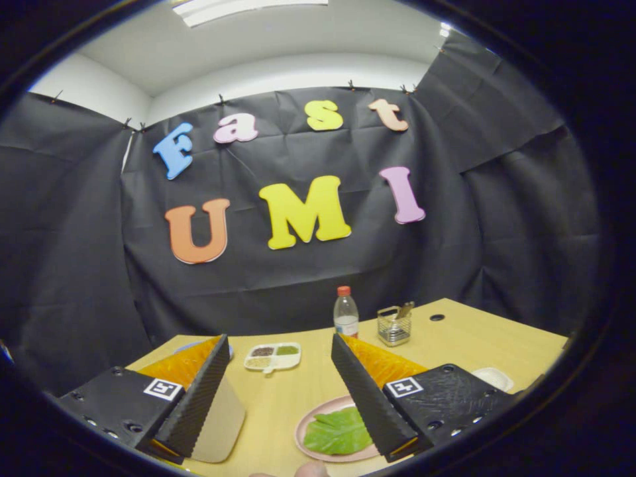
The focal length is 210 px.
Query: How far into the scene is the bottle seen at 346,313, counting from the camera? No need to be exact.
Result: about 499 mm
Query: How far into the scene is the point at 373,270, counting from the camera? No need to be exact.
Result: about 907 mm
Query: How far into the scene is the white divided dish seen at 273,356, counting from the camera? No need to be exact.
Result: about 515 mm
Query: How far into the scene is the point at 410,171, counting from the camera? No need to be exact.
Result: about 957 mm
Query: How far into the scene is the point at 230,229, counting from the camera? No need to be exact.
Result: about 861 mm
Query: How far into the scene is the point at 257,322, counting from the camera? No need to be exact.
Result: about 813 mm
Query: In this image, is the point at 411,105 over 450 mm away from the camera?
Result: yes
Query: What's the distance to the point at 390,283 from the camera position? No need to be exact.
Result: about 916 mm
